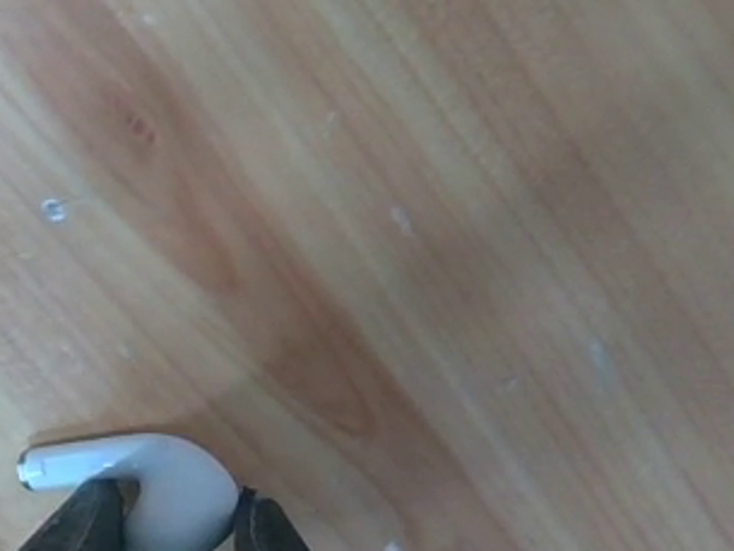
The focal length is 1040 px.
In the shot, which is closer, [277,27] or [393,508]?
[277,27]

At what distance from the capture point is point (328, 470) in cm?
14.7

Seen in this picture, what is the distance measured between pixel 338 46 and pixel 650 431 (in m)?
0.068

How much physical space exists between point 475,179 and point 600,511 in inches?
2.09

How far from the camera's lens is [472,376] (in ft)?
0.470

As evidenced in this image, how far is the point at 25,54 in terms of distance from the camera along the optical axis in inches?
4.93

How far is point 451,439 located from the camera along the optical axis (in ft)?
0.480

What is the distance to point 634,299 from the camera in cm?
14.1

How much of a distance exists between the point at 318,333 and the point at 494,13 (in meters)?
0.045

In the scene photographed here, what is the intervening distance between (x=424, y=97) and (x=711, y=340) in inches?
1.99

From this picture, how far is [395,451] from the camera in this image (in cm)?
14.6

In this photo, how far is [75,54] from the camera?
12.6cm

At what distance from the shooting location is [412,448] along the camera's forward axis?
0.147m

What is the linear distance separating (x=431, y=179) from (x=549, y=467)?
0.149 feet

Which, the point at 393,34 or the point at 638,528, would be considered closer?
the point at 393,34

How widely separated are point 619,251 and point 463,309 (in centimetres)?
2.1

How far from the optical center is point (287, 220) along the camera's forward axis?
0.134 meters

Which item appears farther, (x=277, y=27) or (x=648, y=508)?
(x=648, y=508)

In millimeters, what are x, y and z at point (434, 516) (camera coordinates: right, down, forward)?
(10, 35, 150)

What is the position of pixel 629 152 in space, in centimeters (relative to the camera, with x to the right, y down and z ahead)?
(3.1, -1.5, 13.4)

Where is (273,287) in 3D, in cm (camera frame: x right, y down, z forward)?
(-1.3, 0.2, 13.7)
